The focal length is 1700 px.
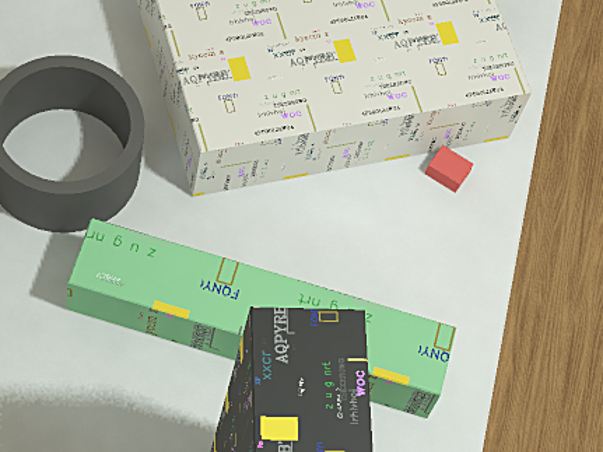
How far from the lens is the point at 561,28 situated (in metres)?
2.048

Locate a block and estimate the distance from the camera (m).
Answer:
(449, 168), 1.027 m

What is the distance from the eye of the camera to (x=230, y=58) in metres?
0.990

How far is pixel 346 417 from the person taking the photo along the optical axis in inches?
29.32

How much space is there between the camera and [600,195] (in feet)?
6.392

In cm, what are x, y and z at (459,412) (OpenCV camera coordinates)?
(9.0, 10.6, 96.8)

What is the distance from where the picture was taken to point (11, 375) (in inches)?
36.98

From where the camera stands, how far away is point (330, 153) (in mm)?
1006

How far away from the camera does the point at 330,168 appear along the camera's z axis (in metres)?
1.024

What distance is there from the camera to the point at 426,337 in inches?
37.21

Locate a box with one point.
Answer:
(221, 300)
